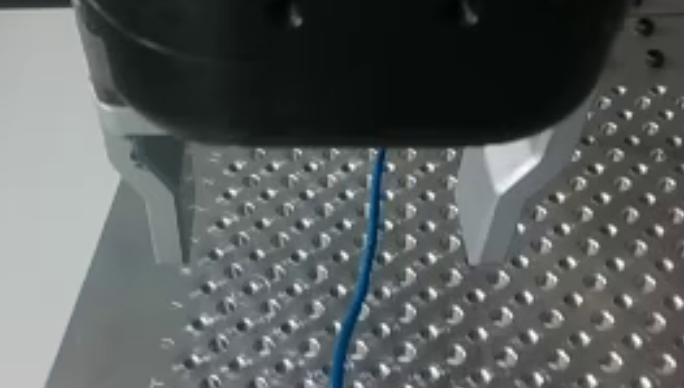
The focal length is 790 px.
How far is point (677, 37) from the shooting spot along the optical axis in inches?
18.54

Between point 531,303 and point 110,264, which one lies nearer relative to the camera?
point 531,303

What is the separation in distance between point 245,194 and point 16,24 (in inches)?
61.66

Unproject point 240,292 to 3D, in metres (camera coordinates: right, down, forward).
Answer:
(-0.046, 0.045, 0.355)

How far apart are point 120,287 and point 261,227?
0.242 ft

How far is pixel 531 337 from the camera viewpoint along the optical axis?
0.335 m

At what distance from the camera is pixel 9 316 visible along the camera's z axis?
123.1 centimetres

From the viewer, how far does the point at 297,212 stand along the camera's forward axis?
0.388 meters

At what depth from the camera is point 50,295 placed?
1254 mm

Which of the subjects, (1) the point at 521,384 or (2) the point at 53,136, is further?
(2) the point at 53,136

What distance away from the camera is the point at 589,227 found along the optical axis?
14.66 inches

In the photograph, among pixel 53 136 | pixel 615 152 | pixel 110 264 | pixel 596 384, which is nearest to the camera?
pixel 596 384

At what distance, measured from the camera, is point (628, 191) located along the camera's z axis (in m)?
0.389

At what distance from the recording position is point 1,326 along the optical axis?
1219 millimetres

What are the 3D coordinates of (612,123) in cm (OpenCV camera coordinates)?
(13.8, -3.6, 42.3)

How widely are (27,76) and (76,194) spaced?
38.4 centimetres

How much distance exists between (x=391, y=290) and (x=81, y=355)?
13.9cm

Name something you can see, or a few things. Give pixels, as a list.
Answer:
- blue cable (355,305)
